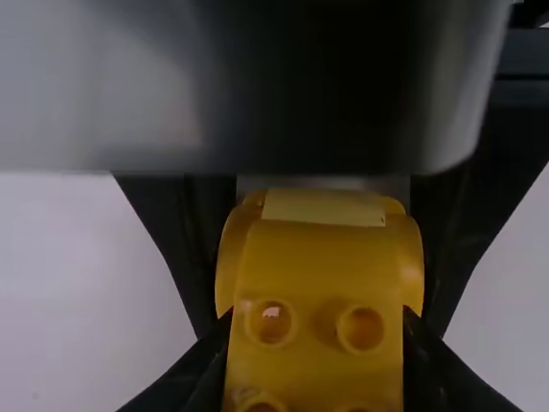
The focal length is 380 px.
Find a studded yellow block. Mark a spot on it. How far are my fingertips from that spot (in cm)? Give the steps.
Where the fingertips would meet: at (316, 327), depth: about 9.5 cm
Studded yellow block: at (318, 284), depth: about 7.4 cm
Forward = object depth - fingertip depth = 7.4 - 9.5 = -2.1 cm
Right of the fingertips: about 0.0 cm
Down from the fingertips: about -1.6 cm
Straight-line distance = sqrt(forward^2 + right^2 + down^2) = sqrt((-2.1)^2 + 0.0^2 + (-1.6)^2) = 2.6 cm
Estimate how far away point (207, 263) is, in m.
0.100
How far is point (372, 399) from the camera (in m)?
0.067
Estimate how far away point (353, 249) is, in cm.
8.0
